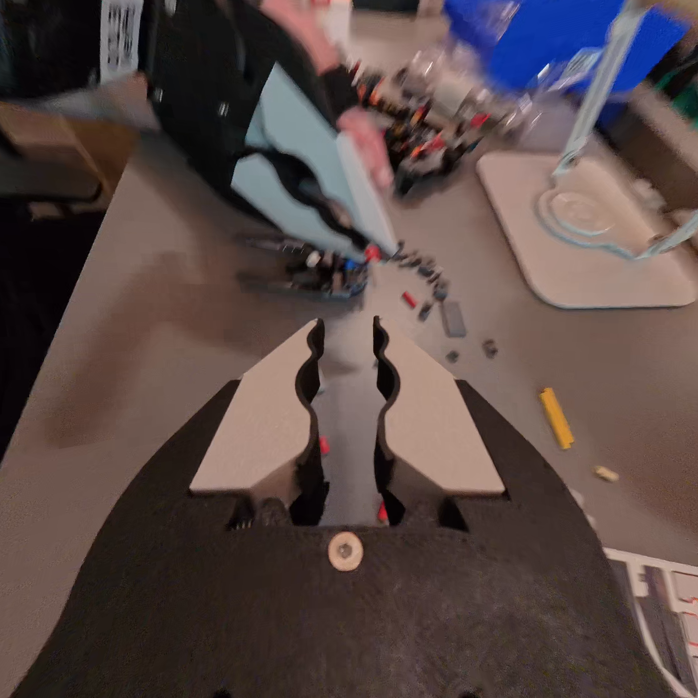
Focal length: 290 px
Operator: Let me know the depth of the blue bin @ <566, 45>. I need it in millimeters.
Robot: 406 mm
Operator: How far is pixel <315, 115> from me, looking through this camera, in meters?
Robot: 0.139 m
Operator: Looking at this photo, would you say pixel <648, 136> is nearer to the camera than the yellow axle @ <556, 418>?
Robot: nope
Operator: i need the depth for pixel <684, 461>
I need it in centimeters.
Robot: 20.6 cm
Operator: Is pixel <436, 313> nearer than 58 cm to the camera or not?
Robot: yep
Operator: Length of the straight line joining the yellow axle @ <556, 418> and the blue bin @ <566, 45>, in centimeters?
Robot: 53.2 cm
